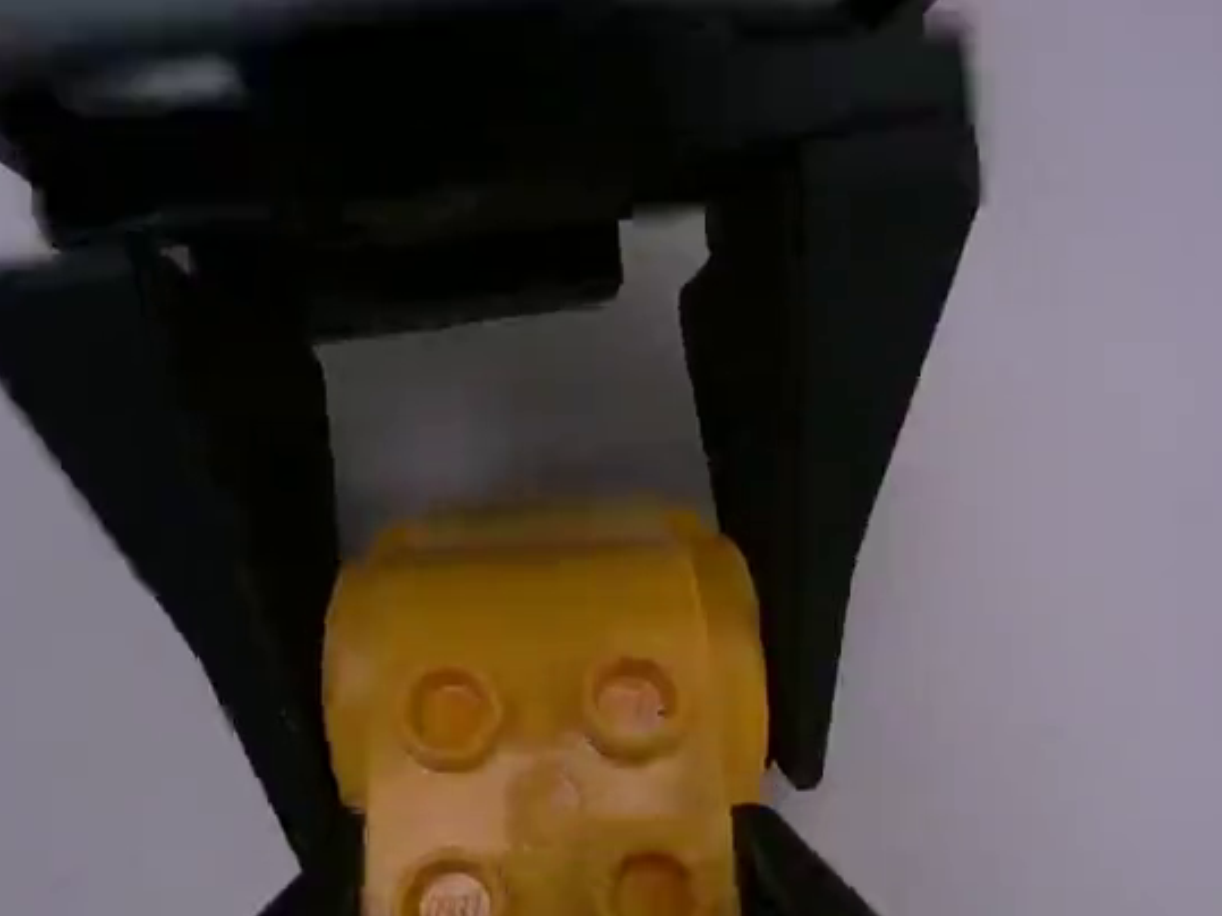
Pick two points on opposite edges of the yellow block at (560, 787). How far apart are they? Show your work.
True span ≈ 4.1 cm
Opposite edges: (341, 787), (758, 787)
Span in the image = 758 - 341 = 417 px
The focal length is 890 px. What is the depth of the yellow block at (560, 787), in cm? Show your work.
Depth = focal length · true span / span in the image = 890 · 4.1 / 417 = 8.8 cm
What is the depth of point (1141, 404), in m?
0.159
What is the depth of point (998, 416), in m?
0.159
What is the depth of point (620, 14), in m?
0.081
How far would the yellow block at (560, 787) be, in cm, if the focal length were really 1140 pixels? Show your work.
Depth = focal length · true span / span in the image = 1140 · 4.1 / 417 = 11.2 cm
